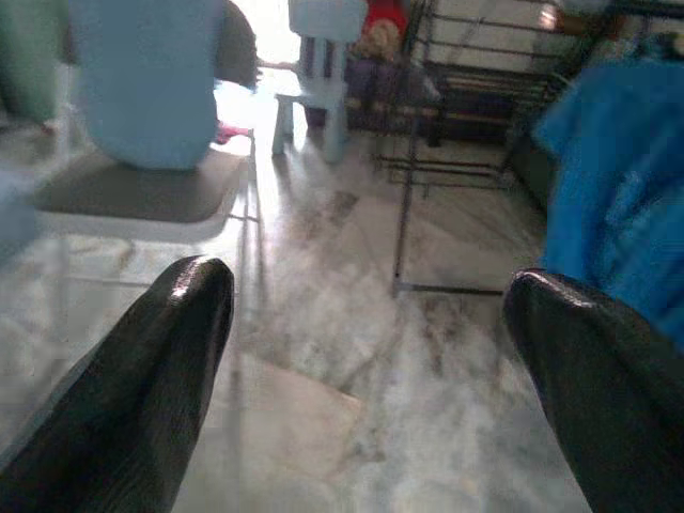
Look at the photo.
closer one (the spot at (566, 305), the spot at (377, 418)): the spot at (566, 305)
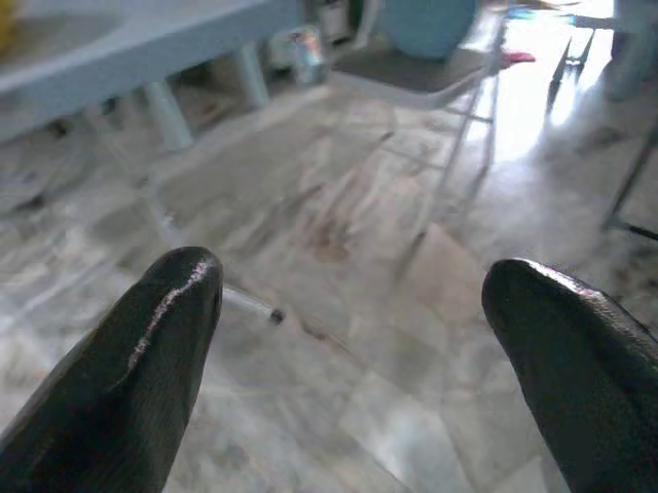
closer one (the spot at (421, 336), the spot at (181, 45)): the spot at (181, 45)
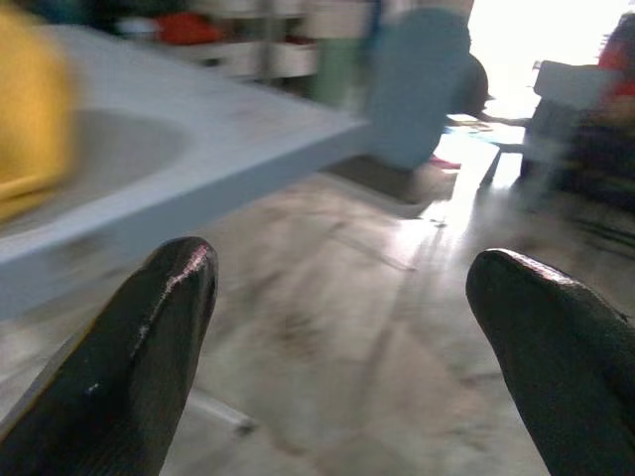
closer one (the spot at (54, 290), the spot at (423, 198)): the spot at (54, 290)
